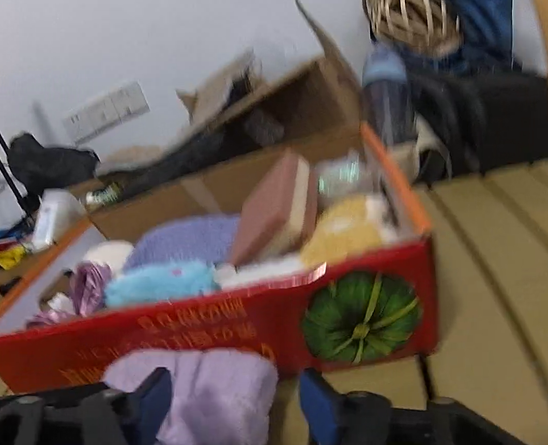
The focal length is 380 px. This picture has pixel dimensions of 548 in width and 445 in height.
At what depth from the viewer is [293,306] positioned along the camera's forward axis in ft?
0.56

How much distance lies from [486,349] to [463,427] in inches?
4.62

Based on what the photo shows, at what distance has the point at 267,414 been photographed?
16.3 centimetres

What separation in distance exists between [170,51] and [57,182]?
415 millimetres

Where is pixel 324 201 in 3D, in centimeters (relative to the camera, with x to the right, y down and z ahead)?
(3.9, -1.7, 29.8)

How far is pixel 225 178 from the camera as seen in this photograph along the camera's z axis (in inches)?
15.24

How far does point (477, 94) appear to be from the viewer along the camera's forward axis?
339mm

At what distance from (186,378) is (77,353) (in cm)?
8.8

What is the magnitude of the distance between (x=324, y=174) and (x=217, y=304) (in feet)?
0.57

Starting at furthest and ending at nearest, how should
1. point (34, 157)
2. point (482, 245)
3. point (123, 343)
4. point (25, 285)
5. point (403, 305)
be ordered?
point (34, 157)
point (25, 285)
point (482, 245)
point (123, 343)
point (403, 305)

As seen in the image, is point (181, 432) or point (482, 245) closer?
point (181, 432)

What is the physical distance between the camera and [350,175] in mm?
296

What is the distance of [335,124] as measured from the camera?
0.52 metres

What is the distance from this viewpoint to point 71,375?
216mm

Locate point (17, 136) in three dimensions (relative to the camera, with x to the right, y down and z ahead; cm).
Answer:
(-61.1, -23.7, 77.3)

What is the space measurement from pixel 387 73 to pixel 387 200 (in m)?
0.33

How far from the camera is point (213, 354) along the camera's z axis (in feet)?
0.58

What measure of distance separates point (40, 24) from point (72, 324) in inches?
40.42

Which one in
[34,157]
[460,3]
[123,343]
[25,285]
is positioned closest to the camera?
[123,343]

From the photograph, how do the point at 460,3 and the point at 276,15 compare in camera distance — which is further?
the point at 276,15

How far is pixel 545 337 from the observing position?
160 millimetres

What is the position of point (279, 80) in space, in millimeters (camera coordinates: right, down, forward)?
(9, -177, 454)
